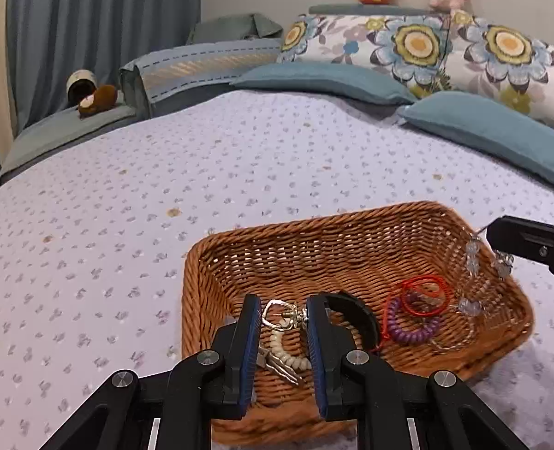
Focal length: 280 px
Is there a bed in this image? Return JSON.
Answer:
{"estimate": true}
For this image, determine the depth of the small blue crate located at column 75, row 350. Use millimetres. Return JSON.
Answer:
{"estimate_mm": null}
I'd like the distance from the camera to the spot at column 160, row 311. Use millimetres. Return JSON.
Answer:
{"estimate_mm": 262}
